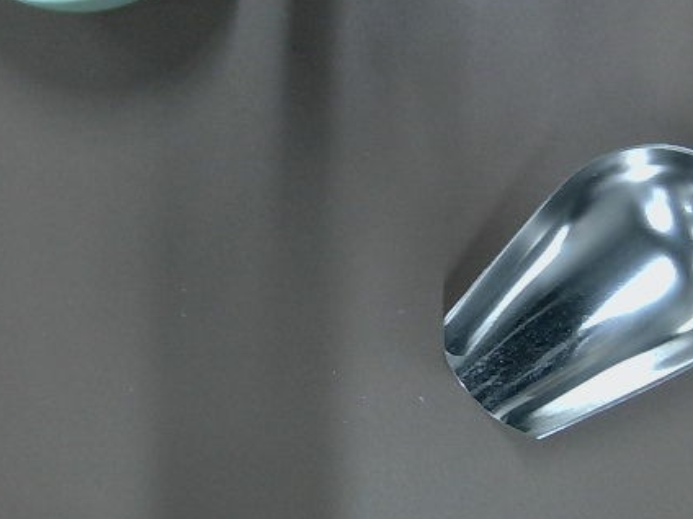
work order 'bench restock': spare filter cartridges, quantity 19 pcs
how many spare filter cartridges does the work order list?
it lists 19 pcs.
Guess how far the scoop near (608, 289) is from the lens. Report lengths in mm.
327 mm
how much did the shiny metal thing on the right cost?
i can't tell its price from a photo.
The scoop near (608, 289) and pixel (223, 511): distance? Report lengths in mm.
210 mm
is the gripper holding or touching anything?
nothing that i can see
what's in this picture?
a shiny metal scoop lies at the right on a plain grey-brown surface, with the edge of something pale green poking in at the top left.
Tell me the distance from the camera to pixel (530, 268). Report lengths in mm.
331 mm
